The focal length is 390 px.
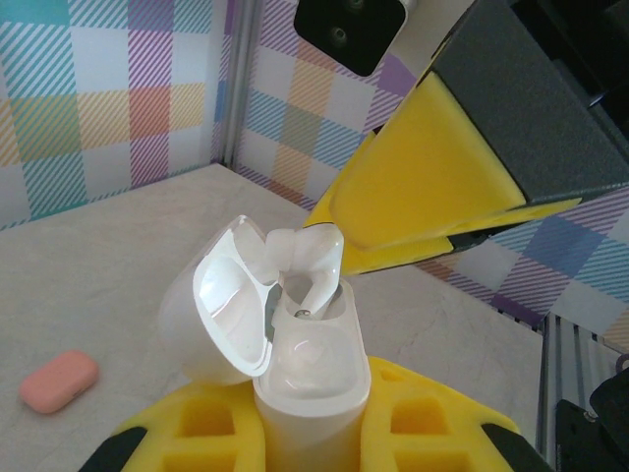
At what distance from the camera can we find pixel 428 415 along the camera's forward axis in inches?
2.64

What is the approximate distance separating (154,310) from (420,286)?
0.418 meters

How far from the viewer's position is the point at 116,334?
431mm

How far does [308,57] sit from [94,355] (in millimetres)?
621

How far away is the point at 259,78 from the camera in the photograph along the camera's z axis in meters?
0.808

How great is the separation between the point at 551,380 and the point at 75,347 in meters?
0.611

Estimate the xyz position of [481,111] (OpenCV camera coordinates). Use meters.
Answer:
(0.036, -0.026, 0.080)

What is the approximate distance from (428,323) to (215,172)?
0.522m

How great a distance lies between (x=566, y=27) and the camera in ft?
0.314

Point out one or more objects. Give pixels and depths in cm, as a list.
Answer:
- case (313, 378): 6.8 cm

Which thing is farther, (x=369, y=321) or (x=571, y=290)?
(x=571, y=290)

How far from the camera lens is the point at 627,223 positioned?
1.907ft

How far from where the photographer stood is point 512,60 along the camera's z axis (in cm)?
8.3

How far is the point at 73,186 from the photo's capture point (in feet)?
2.004

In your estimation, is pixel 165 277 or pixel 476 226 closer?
pixel 476 226

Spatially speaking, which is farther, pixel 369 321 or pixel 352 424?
pixel 369 321

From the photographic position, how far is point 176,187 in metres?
0.731

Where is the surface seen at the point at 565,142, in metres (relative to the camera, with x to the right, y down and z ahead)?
(0.055, -0.020, 0.082)
